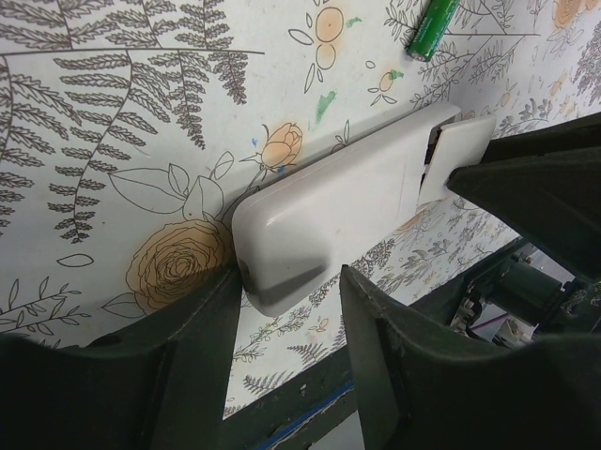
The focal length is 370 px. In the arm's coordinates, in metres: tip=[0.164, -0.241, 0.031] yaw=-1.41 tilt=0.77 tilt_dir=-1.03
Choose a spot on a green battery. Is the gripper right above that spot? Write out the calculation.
Green battery: at (439, 16)
Where the gripper would land: (289, 272)
Gap right in the picture ≈ 0.082 m
Gap up in the picture ≈ 0.086 m
Picture right, in the arm's axes = (cos(yaw), sin(yaw)) = (cos(-1.41), sin(-1.41)) = (0.160, -0.987)
Picture up, in the arm's axes = (-sin(yaw), cos(yaw)) = (0.987, 0.160)
Move = gap right * picture right + gap up * picture up = 0.082 * (0.160, -0.987) + 0.086 * (0.987, 0.160) = (0.098, -0.067) m
New position = tip + move = (0.164, -0.241) + (0.098, -0.067) = (0.262, -0.308) m
Length of the move = sqrt(0.098^2 + (-0.067)^2) = 0.119 m
Lined up (within 0.02 m)? 0.119 >= 0.02, so no
